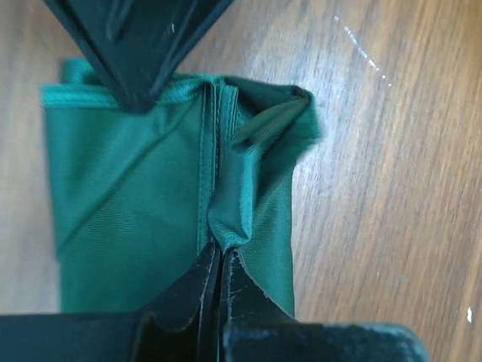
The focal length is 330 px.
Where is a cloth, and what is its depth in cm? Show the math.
Location: (179, 176)
Edges: (50, 185), (291, 187)
Size in pixels = √((291 − 50)² + (187 − 185)²) = 241 px
Actual size ≈ 10.7 cm
Distance = focal length × actual size ÷ size in pixels = 330 × 10.7 ÷ 241 = 14.7 cm
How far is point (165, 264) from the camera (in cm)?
15.0
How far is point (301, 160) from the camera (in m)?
0.163
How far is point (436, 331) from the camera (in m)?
0.188
